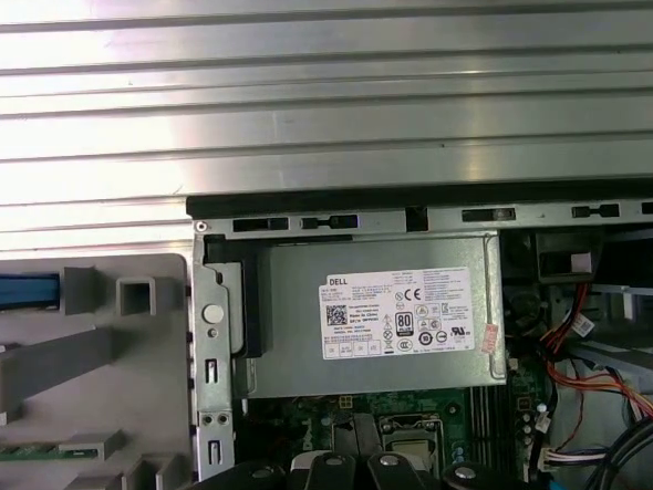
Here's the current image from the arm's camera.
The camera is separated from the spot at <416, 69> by 39.1 cm.
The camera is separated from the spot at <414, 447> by 34.7 cm.
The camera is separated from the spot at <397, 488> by 9.5 cm.
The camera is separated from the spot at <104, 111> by 38.5 cm.
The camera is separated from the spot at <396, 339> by 21.9 cm.
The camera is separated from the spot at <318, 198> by 21.2 cm.
